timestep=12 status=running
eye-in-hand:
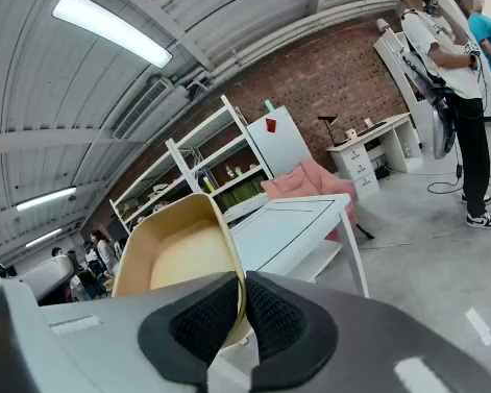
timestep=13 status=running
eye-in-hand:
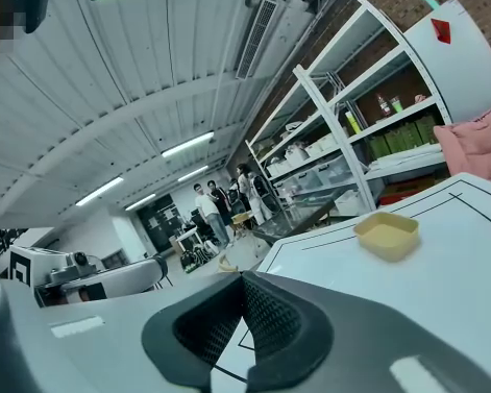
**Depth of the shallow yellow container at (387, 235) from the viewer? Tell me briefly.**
Estimated at 1.2 feet.

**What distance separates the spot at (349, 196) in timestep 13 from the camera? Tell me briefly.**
Looks like 6.3 feet.

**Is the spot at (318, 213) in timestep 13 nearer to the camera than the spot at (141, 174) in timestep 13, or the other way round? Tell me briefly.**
the spot at (318, 213) in timestep 13

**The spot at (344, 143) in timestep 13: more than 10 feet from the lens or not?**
no

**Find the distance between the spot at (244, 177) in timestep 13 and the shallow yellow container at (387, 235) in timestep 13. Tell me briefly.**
My estimate is 10.0 feet.

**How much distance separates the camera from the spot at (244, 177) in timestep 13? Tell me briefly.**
Looks like 10.9 feet.

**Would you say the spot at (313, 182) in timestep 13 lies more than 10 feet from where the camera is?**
no

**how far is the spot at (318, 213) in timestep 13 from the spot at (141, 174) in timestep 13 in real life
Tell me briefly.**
Looks like 16.0 feet.

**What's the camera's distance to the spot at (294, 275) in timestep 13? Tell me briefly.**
Somewhere near 1.5 feet.

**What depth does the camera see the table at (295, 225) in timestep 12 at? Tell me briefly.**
Around 2.0 feet.

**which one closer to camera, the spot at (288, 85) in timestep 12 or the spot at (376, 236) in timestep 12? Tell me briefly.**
The closer one is the spot at (376, 236) in timestep 12.

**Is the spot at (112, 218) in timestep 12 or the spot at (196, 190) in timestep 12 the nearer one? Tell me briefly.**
The spot at (196, 190) in timestep 12 is nearer.

